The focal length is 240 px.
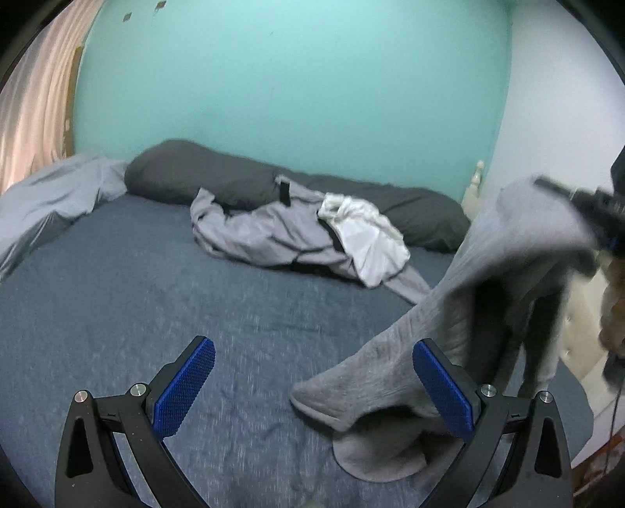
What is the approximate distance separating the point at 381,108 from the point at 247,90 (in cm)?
66.2

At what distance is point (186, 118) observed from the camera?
890mm

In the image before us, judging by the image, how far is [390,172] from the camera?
1172 mm

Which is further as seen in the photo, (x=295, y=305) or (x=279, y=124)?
(x=279, y=124)

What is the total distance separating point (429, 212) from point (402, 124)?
48.9 centimetres

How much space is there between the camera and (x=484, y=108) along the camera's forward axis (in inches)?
36.87

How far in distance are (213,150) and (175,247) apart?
22.77 inches

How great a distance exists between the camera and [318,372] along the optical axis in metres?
0.42

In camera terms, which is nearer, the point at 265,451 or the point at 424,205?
the point at 265,451

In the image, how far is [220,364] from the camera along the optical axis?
1.240ft

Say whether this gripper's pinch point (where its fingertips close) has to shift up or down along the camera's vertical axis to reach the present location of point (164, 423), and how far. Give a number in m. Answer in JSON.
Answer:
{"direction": "down", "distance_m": 0.018}

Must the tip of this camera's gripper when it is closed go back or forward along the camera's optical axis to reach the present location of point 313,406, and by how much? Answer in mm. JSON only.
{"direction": "forward", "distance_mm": 177}

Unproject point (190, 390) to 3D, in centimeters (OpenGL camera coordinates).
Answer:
(-5.1, -5.2, -8.1)

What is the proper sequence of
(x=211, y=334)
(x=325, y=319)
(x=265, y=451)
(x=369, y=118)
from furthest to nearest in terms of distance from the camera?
(x=369, y=118), (x=325, y=319), (x=211, y=334), (x=265, y=451)

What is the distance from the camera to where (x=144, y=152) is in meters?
0.73

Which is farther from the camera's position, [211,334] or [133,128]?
[133,128]

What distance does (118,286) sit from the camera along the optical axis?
16.70 inches

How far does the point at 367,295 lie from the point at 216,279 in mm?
417

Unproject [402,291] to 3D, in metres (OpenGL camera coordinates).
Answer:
(0.284, -0.079, -0.733)

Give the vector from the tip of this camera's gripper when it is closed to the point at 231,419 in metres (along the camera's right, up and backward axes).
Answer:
(-0.127, -0.201, -0.172)

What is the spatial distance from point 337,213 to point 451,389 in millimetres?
665

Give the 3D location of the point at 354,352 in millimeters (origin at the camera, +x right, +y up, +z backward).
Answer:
(87, -183, -487)

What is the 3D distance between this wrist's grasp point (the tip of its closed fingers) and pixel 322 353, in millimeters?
363

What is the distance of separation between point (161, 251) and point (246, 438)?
534 mm

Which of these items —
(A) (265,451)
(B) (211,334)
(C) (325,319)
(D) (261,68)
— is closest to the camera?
(A) (265,451)

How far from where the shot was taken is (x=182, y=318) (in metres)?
0.43

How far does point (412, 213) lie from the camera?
3.385 feet
